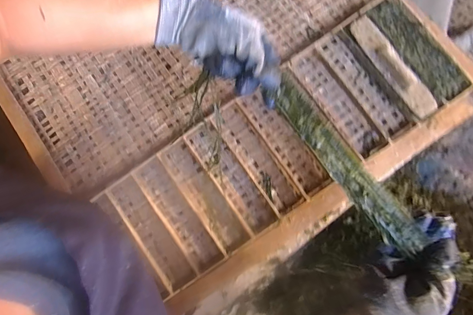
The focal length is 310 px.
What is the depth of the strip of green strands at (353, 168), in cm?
38.5
